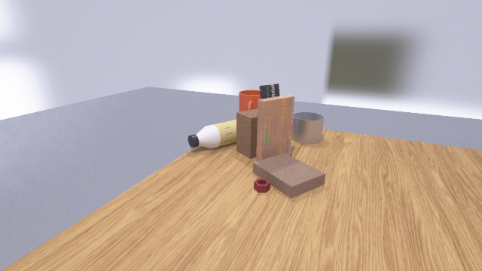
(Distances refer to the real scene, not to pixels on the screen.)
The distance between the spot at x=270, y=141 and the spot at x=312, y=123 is 0.167 m.
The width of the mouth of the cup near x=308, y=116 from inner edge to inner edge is 0.078 m.
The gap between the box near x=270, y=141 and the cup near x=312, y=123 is 0.092 m.
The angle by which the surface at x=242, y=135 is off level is 90°.
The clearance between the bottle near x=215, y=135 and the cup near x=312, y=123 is 0.112 m.
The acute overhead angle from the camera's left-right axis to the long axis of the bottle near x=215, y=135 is 38°.
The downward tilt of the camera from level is 20°.
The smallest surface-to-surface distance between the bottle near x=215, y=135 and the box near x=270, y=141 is 0.111 m.
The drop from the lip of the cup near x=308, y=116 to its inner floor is 0.059 m.
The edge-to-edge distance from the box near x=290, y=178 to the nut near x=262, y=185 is 0.008 m.
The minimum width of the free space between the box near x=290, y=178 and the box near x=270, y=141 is 0.008 m.
